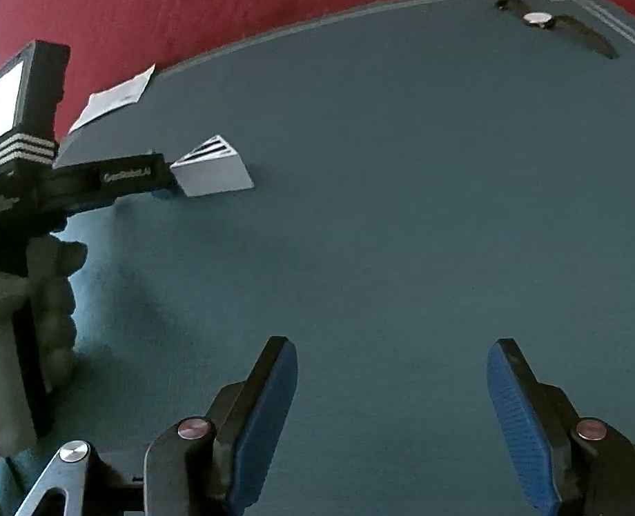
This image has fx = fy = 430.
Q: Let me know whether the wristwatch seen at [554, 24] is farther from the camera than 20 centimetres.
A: yes
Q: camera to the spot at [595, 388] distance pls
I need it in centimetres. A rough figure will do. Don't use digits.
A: thirteen centimetres
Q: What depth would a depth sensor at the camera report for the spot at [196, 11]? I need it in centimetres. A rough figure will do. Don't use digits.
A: fifty-two centimetres
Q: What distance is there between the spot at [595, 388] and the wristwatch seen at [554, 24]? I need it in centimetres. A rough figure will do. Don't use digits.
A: thirty-six centimetres
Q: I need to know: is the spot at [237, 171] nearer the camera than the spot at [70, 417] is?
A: no
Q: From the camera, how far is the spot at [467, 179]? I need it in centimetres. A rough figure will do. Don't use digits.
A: twenty-two centimetres
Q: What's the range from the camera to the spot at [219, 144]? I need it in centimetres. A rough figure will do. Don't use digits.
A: twenty-eight centimetres
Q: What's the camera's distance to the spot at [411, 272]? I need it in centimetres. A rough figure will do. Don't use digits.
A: nineteen centimetres
